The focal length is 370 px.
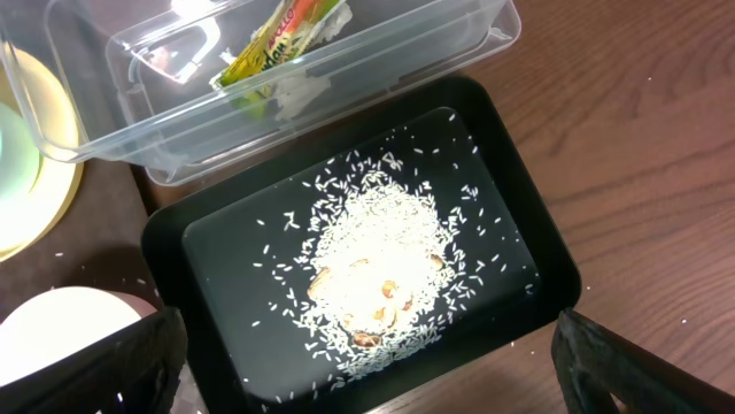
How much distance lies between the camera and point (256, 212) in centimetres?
29.7

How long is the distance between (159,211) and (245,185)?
0.062 metres

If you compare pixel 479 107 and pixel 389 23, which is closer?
pixel 389 23

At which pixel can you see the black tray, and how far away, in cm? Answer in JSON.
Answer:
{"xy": [540, 224], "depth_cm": 27.1}

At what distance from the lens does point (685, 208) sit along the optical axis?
29.3cm

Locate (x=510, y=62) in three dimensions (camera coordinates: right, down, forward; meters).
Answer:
(0.121, -0.118, 0.306)

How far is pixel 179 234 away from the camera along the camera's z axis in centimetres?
29.3

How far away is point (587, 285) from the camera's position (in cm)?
28.9

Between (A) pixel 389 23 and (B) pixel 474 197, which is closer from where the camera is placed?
(A) pixel 389 23

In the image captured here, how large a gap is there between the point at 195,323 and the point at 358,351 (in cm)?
12.5

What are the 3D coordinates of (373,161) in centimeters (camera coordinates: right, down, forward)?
(0.8, -3.5, 29.9)

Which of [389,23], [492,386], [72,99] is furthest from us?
[492,386]

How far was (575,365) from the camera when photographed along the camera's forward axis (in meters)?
0.085

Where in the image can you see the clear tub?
(459, 36)

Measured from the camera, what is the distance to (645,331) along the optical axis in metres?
0.285

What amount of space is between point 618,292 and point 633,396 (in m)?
0.269

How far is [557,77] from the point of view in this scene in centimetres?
30.5

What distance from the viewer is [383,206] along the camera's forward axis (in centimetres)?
29.6

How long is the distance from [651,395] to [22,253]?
402mm
